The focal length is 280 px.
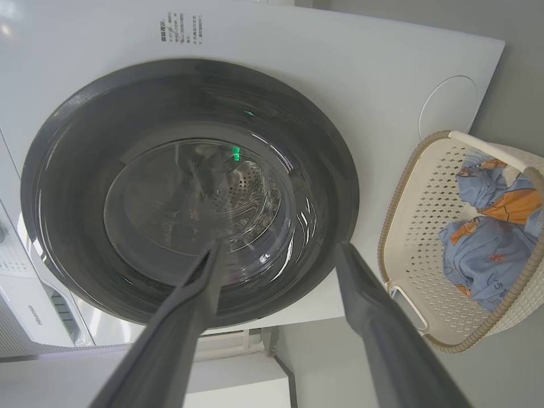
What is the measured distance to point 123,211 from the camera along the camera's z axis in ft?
1.382

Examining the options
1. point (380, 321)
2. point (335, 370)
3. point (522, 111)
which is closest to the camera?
point (380, 321)

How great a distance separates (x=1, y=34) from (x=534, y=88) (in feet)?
2.158

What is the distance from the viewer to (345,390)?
930 mm

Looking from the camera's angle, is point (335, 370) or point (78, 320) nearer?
point (78, 320)

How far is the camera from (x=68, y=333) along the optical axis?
520mm

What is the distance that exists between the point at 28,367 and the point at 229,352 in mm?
1535

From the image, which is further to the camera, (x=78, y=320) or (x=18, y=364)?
(x=18, y=364)

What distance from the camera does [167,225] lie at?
0.469 meters

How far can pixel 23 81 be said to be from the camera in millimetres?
314

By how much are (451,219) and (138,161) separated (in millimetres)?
528

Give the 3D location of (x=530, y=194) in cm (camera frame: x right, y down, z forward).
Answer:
(31.0, -1.2, 32.7)

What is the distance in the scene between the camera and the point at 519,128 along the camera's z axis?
1.339 feet

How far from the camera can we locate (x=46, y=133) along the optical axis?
295 mm

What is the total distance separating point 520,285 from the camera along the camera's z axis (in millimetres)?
275

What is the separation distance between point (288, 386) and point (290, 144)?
1611mm

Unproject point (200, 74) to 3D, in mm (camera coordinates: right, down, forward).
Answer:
(-74, -134, 299)

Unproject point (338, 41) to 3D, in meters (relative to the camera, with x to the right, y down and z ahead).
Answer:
(0.082, -0.200, 0.356)

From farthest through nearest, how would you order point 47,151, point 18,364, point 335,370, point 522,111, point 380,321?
point 18,364, point 335,370, point 522,111, point 47,151, point 380,321

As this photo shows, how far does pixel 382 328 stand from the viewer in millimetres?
68

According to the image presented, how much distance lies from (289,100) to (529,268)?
308 millimetres

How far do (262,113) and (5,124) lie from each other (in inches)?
12.13
